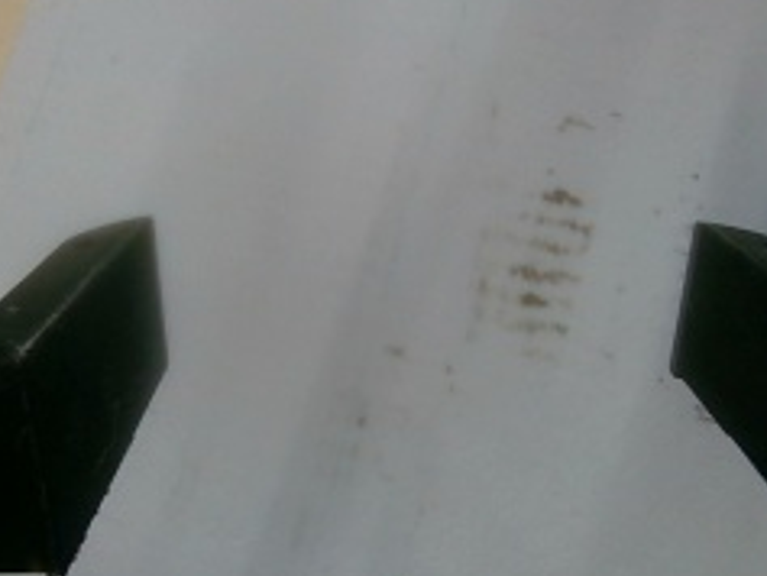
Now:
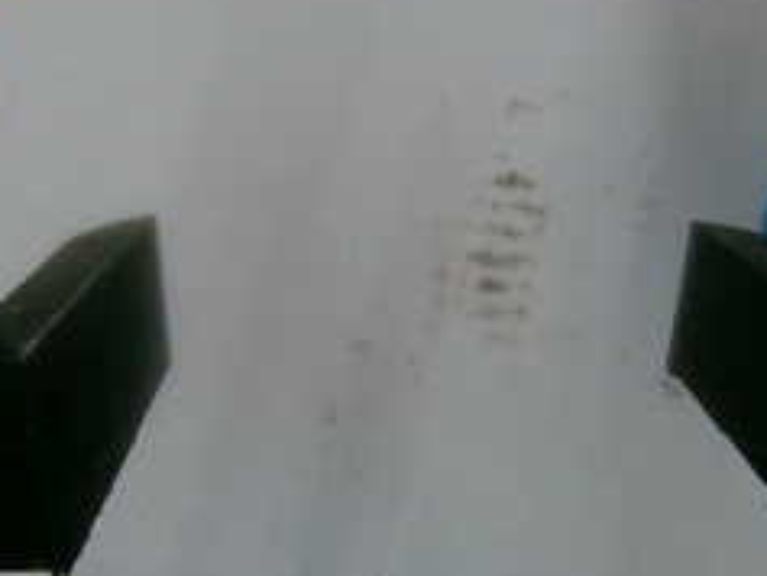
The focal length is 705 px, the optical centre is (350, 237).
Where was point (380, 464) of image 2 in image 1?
[409, 471]
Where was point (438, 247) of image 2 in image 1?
[481, 258]
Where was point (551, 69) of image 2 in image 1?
[606, 88]
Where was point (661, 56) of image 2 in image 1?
[717, 84]
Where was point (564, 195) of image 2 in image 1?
[611, 216]
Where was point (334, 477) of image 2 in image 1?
[362, 480]
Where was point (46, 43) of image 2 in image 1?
[92, 19]
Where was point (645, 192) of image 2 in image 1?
[691, 219]
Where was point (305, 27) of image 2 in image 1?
[360, 25]
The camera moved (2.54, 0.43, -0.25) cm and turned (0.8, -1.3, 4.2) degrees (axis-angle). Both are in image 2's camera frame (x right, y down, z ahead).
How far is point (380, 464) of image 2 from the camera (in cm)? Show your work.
Same point in image 1: (409, 471)
Lens distortion: small
Corrected for the turn = (409, 471) rotated by (-0.8, 1.3, -4.2) degrees = (443, 477)
Shift in x = 443 - 380 = 63 px
Pixels from centre = 443 - 350 = 93 px
Depth = (focal length * move right - pixels from centre * move ahead) / shift = (705 * 2.54 - 93 * (-0.25)) / 63 = (1790.7 - (-23.25)) / 63 = 1813.95 / 63 = 28.8 cm
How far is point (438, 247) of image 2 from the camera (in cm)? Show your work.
Same point in image 1: (481, 258)
Lens distortion: small
Corrected for the turn = (481, 258) rotated by (-0.8, 1.3, -4.2) degrees = (499, 258)
Shift in x = 499 - 438 = 61 px
Pixels from centre = 499 - 350 = 149 px
Depth = (focal length * move right - pixels from centre * move ahead) / shift = (705 * 2.54 - 149 * (-0.25)) / 61 = (1790.7 - (-37.25)) / 61 = 1827.95 / 61 = 30.0 cm
